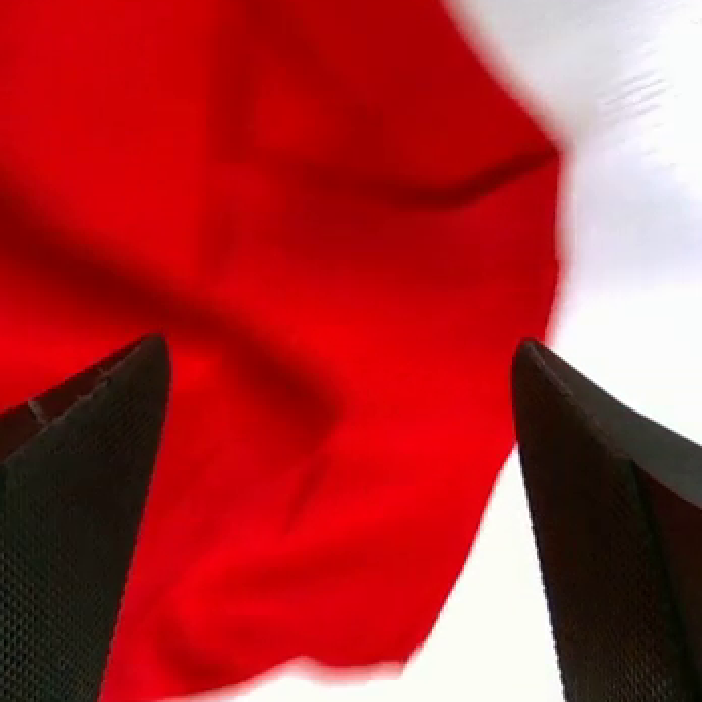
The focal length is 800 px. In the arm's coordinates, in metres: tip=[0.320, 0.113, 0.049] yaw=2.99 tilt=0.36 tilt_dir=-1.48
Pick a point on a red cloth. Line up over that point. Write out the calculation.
Red cloth: pixel (31, 120)
Where the gripper would land: (360, 249)
Gap right in the image: about -0.071 m
Gap up in the image: about 0.031 m
Image right, in the arm's axes = (cos(yaw), sin(yaw)) = (cos(2.99), sin(2.99)) = (-0.989, 0.151)
Image up, in the arm's axes = (-sin(yaw), cos(yaw)) = (-0.151, -0.989)
Move = gap right * image right + gap up * image up = -0.071 * (-0.989, 0.151) + 0.031 * (-0.151, -0.989) = (0.066, -0.041) m
Goal = tip + move = (0.320, 0.113) + (0.066, -0.041) = (0.386, 0.072) m
Distance to move = sqrt(0.066^2 + (-0.041)^2) = 0.078 m
Lined up before the move (within 0.02 m)? 0.078 >= 0.02, so no
